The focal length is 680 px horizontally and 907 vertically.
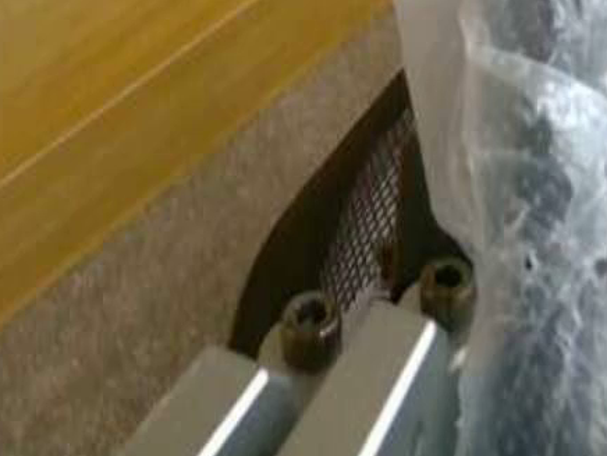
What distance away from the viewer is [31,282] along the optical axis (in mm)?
404

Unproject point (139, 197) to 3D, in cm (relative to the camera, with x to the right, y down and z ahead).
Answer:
(-9.3, -1.5, 42.5)

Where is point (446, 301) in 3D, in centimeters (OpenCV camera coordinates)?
(2.2, 0.9, 10.5)

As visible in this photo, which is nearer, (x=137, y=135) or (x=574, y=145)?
(x=574, y=145)

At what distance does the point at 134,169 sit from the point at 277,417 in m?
0.326

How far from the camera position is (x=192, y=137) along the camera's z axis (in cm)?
42.6

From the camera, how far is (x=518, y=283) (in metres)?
0.092

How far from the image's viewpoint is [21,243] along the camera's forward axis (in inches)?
14.87

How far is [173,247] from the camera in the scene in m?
0.430

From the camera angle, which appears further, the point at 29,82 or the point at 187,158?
the point at 187,158

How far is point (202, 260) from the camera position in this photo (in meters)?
0.428

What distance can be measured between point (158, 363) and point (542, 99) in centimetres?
34.2

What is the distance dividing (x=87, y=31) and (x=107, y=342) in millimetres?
130

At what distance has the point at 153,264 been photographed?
426 mm

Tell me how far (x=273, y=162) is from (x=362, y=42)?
0.316 feet

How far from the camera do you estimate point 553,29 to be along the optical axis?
90 millimetres

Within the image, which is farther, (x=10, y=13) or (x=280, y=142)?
(x=280, y=142)

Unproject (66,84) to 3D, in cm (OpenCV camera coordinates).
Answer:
(-11.4, -5.4, 35.7)

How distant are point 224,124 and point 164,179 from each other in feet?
0.142

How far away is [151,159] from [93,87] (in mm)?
60

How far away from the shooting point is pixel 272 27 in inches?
16.27

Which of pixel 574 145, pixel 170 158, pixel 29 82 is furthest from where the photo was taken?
pixel 170 158

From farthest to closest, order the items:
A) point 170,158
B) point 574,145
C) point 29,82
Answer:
point 170,158 > point 29,82 > point 574,145
